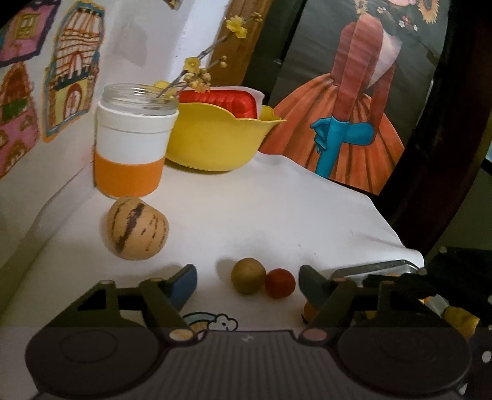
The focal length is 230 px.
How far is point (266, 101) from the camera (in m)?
0.63
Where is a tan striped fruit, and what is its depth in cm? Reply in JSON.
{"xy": [137, 228], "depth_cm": 13.6}
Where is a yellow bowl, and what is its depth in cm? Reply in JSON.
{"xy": [209, 139], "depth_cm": 25.7}
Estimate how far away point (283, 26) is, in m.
0.49
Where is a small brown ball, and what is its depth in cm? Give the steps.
Location: (279, 281)
Endpoints: (276, 268), (283, 298)
Size in pixels = sqrt((283 - 276)**2 + (298 - 268)**2) = 31 px
Physical size ~ 2.5 cm
Distance from the camera = focal length * physical size / size in pixels = 230 * 2.5 / 31 = 18.5 cm
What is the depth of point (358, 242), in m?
0.30
